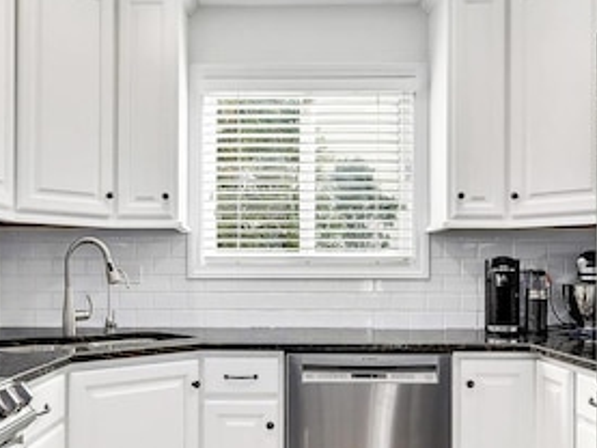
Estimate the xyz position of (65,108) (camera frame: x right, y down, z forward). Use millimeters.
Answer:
(-876, -429, 3057)

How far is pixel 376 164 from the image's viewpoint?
3.81 metres

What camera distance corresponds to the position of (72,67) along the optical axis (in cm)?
309

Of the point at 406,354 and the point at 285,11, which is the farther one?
the point at 285,11

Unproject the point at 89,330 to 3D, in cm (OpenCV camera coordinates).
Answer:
(-89, 45, 338)

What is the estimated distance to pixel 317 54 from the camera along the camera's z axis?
12.5 feet

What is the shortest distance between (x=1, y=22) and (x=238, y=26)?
1.25m

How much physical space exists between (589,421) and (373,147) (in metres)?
1.69

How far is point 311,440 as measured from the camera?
297 centimetres

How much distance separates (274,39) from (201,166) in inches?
25.7

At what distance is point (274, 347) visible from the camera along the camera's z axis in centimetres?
297

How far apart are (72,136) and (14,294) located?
82cm

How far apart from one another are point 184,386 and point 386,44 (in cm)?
184

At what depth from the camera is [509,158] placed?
3.33 metres

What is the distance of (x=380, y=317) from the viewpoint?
368 centimetres

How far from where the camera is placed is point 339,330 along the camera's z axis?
11.6 ft

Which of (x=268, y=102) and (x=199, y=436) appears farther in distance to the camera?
(x=268, y=102)

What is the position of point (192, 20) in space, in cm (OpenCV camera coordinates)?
(-48, -90, 375)

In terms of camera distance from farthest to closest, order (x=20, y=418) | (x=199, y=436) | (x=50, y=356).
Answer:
(x=199, y=436) → (x=50, y=356) → (x=20, y=418)

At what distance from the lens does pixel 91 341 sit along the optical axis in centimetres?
298

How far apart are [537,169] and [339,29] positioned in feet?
3.70

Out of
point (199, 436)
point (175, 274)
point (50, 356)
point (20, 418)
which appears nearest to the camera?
point (20, 418)

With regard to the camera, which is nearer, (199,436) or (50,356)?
(50,356)
